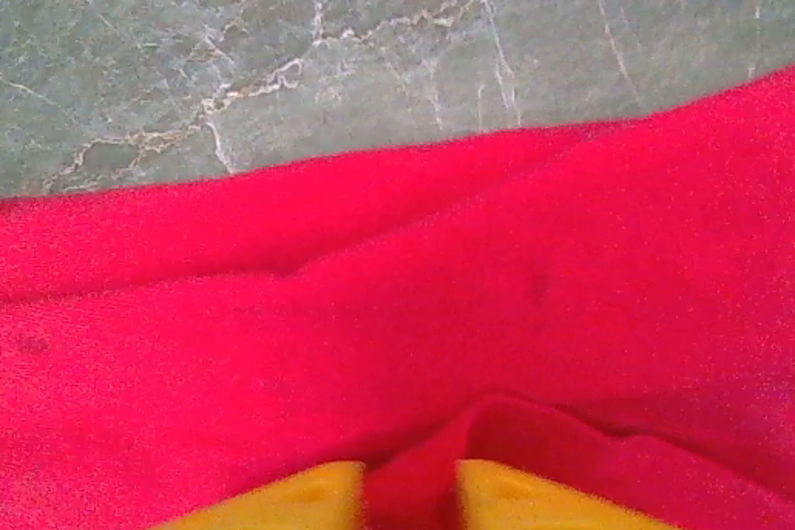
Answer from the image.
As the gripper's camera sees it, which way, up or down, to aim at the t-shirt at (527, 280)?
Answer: up
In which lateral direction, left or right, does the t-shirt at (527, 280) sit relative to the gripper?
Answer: right
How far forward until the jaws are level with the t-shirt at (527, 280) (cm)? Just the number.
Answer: 3.9
